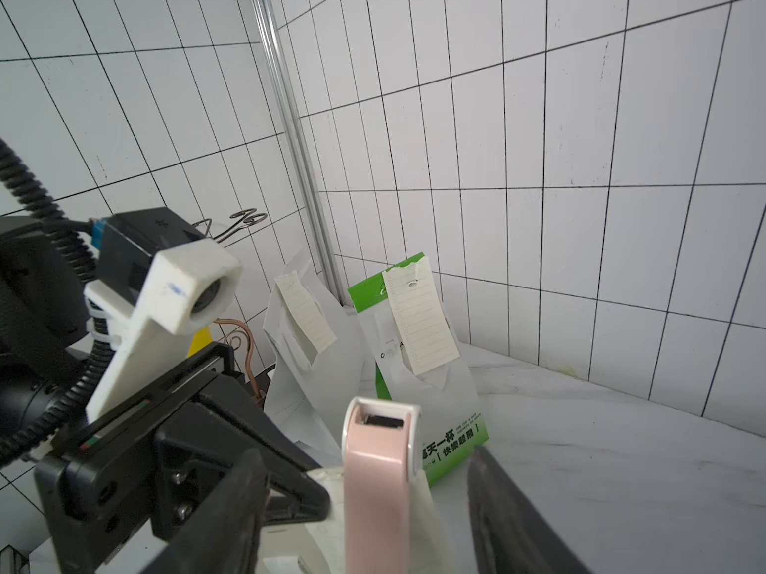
**Question:** The gripper should point straight at the pink stapler at pixel (x=377, y=483). How far must it move in each in-plane direction (mm)? Return JSON. Count right and down as positive.
**Answer:** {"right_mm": 5, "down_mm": 27}

**Question:** How far forward must the end effector still travel before its fingertips draw even with the pink stapler at pixel (x=377, y=483) (mm)? Return JSON.
**Answer:** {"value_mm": 13}

